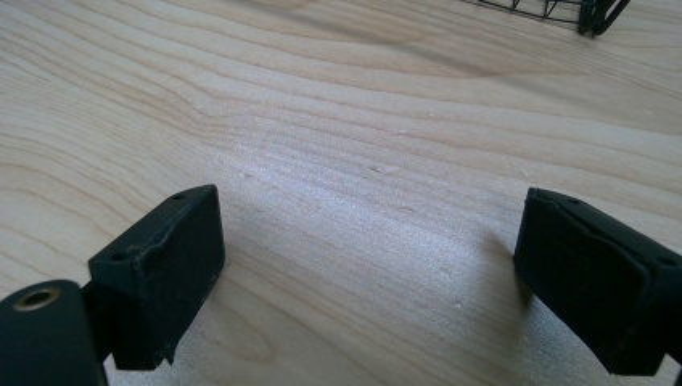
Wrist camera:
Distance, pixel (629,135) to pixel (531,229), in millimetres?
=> roughly 71 mm
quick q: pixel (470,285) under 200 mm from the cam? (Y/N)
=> Y
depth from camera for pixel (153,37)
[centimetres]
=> I'd estimate 13.9 cm.
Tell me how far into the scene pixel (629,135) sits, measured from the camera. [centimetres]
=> Estimated at 11.9 cm.
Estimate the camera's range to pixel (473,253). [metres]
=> Looks like 0.101 m.
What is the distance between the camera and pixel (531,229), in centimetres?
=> Its depth is about 8.3 cm.
